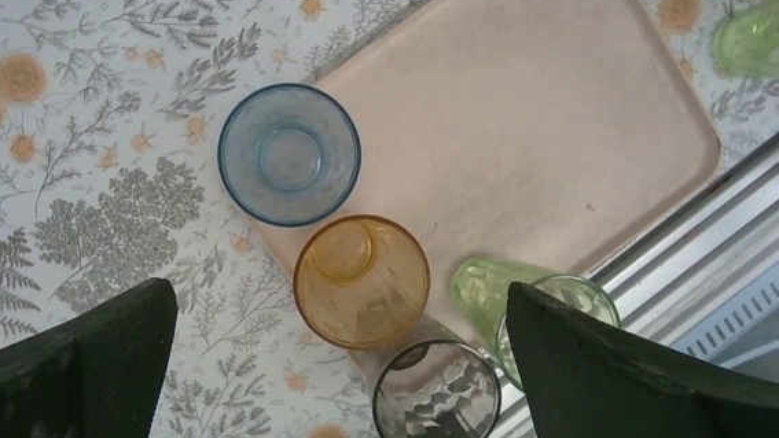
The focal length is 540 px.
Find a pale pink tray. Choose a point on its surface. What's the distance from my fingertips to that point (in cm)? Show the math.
Where the fingertips would meet: at (338, 291), depth ≈ 14.9 cm
Pale pink tray: at (533, 122), depth ≈ 46.6 cm
Ahead = object depth - fingertip depth = 46.6 - 14.9 = 31.7 cm
Right of the fingertips ≈ 17.2 cm
Down from the fingertips ≈ -10.6 cm
Distance = √(ahead² + right² + down²) = √(31.7² + 17.2² + (-10.6)²) = 37.6 cm
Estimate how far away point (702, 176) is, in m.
0.482
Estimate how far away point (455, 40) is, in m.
0.452
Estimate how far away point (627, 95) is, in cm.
47.0
